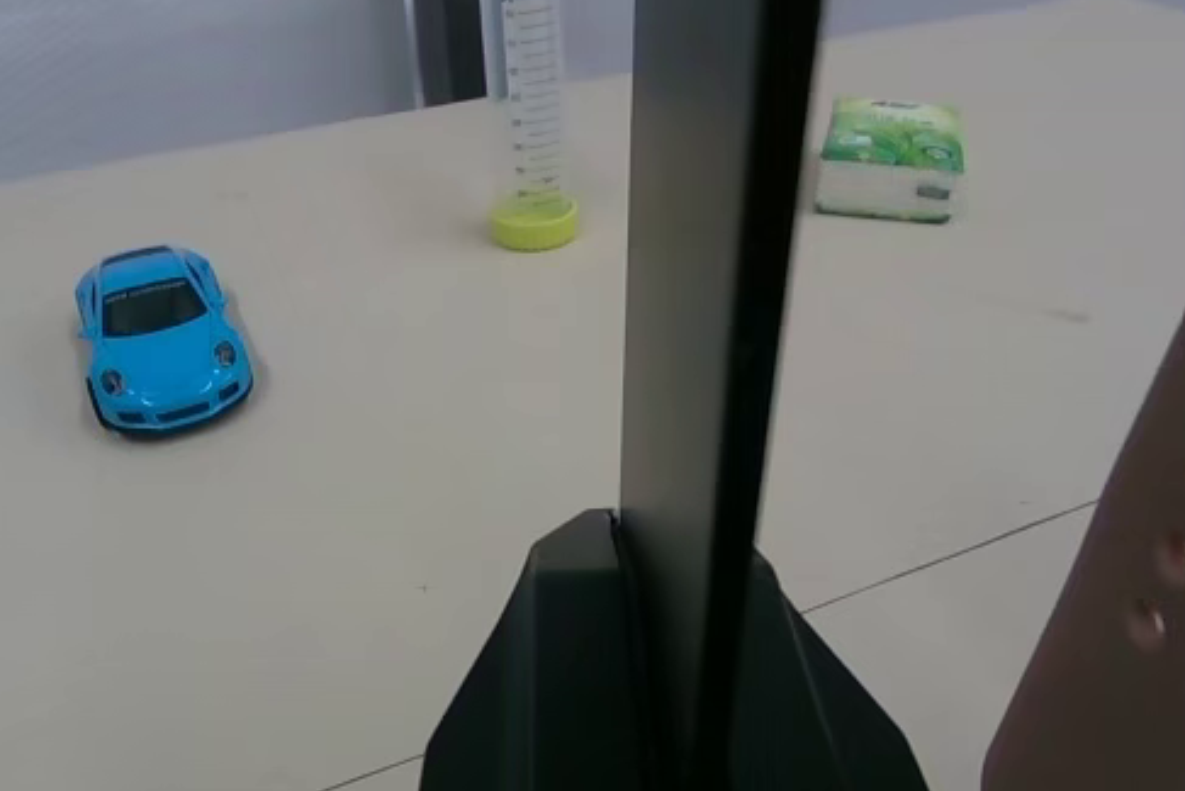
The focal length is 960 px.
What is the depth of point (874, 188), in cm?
37.1
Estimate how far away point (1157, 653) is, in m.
0.073
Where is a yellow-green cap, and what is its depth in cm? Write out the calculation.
Location: (524, 229)
Opposite edges: (493, 231), (575, 222)
Size in the image = sqrt((575 - 493)**2 + (231 - 222)**2) = 82 px
Physical size ~ 3.2 cm
Depth = focal length * physical size / size in the image = 960 * 3.2 / 82 = 37.5 cm
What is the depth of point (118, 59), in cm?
60.4
